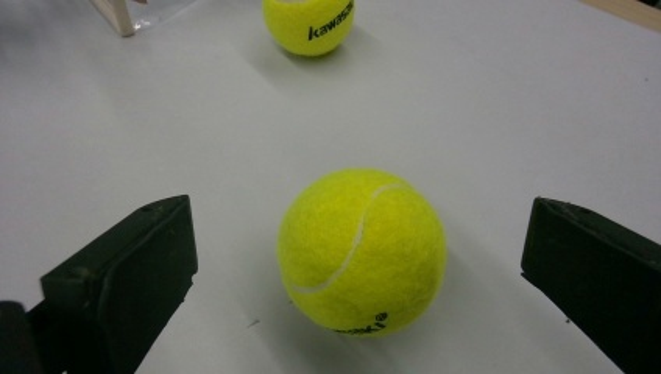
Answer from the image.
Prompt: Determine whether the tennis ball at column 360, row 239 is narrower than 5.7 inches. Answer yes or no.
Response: Yes

